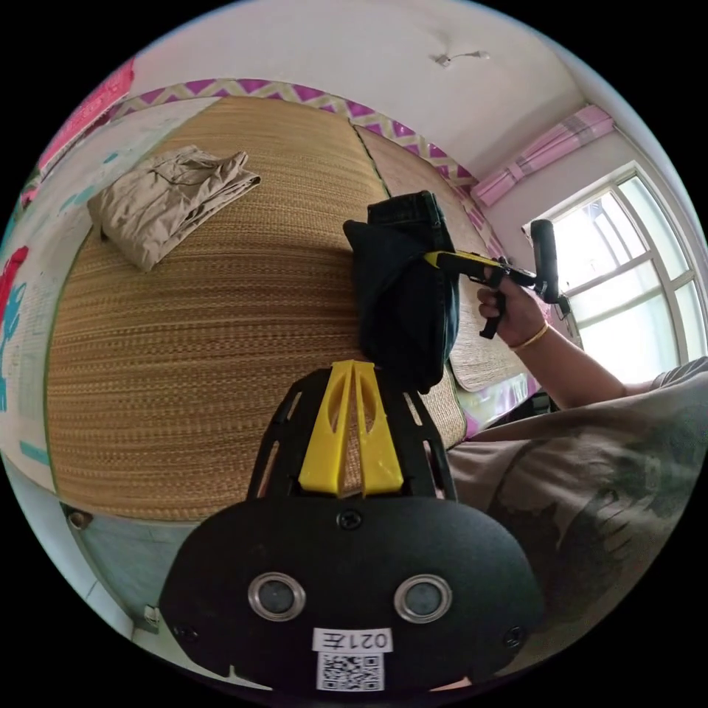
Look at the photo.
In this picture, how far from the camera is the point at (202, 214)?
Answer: Approx. 32.2 centimeters.
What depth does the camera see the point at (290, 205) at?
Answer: Approx. 45.5 centimeters.
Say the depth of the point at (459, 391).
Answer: Approx. 58.5 centimeters.
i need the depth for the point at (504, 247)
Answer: Approx. 161.2 centimeters.
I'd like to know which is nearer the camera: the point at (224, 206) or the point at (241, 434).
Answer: The point at (241, 434).
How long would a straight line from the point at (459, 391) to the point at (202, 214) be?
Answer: Approx. 83.2 centimeters.
